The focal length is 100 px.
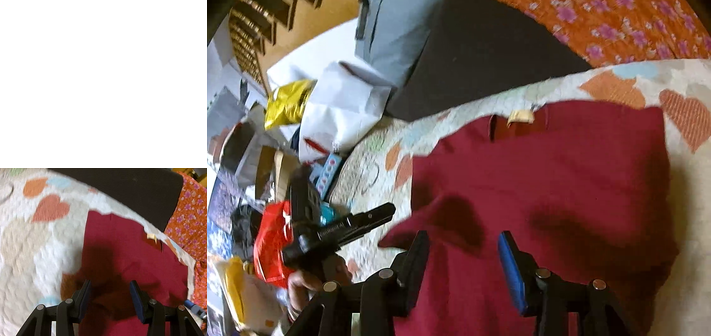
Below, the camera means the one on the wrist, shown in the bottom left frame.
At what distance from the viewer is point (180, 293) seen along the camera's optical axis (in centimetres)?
23.9

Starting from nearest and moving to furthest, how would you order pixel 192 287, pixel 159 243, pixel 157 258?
1. pixel 157 258
2. pixel 159 243
3. pixel 192 287

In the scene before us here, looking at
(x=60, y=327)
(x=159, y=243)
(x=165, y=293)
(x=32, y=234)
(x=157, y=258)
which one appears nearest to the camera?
(x=60, y=327)

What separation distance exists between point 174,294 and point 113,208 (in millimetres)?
331

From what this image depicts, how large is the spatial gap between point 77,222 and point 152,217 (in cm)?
31.7

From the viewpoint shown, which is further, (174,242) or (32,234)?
(174,242)

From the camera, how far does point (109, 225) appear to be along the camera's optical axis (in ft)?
0.735

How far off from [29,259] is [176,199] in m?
0.475

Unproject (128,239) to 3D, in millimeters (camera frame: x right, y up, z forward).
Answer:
(59, 29, 235)

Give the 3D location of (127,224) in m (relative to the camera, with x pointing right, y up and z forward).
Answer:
(0.061, 0.071, 0.248)

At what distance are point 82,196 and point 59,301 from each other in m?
0.265

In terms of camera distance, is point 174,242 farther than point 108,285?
Yes

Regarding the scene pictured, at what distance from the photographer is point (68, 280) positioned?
0.162 m

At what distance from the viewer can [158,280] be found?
0.227m

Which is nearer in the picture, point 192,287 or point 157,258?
point 157,258

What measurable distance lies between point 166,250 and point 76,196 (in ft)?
1.088

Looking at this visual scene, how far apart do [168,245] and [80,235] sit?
1.135 feet

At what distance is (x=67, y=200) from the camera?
21.8cm

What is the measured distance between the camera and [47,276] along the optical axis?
0.484 ft

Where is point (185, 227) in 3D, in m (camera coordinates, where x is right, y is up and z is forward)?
(0.384, 0.125, 0.347)

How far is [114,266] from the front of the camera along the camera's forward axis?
190mm

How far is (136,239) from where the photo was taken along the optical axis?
247 millimetres

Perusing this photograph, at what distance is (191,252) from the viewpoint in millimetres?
456
